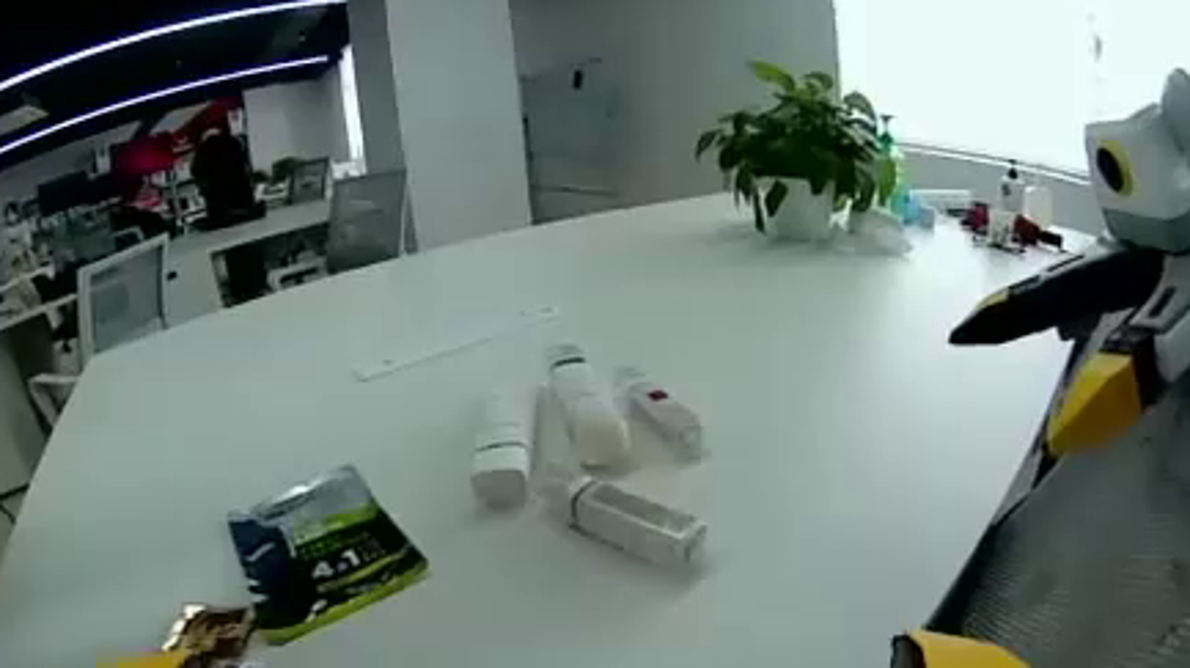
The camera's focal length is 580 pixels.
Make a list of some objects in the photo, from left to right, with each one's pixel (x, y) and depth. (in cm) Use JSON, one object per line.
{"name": "gray mesh chair", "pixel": [119, 295], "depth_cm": 142.2}
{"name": "green black snack packet", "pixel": [322, 551], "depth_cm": 36.6}
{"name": "gray mesh chair", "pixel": [366, 210], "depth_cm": 221.1}
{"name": "white ruler", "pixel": [454, 342], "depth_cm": 70.7}
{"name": "white plastic bottle", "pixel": [501, 454], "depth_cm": 41.3}
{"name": "white plastic bottle", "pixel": [597, 430], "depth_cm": 42.5}
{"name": "white plastic bottle", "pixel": [638, 526], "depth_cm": 33.5}
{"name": "white plastic bottle", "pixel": [674, 421], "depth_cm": 43.8}
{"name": "green potted plant", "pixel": [812, 152], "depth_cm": 92.0}

